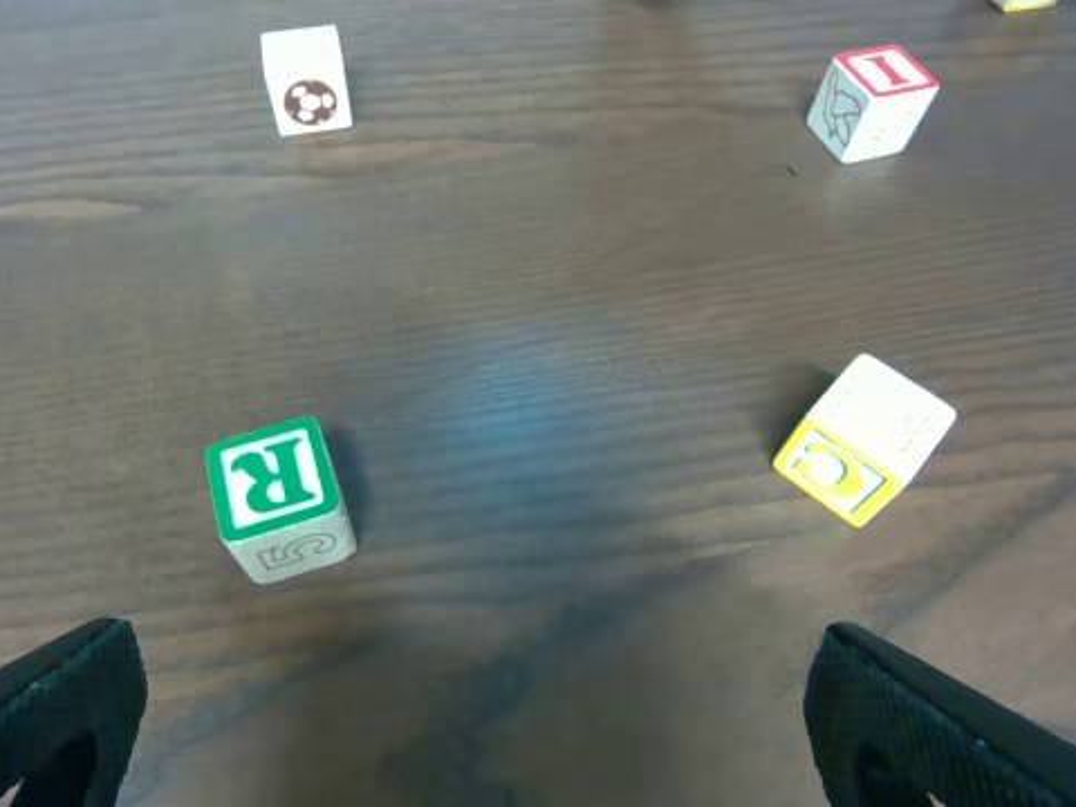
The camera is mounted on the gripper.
check: width of the cube near 879,88 < 2 centimetres?
no

Looking at the picture, what's the actual width of the yellow-sided block near 830,469 in cm?
about 2.9 centimetres

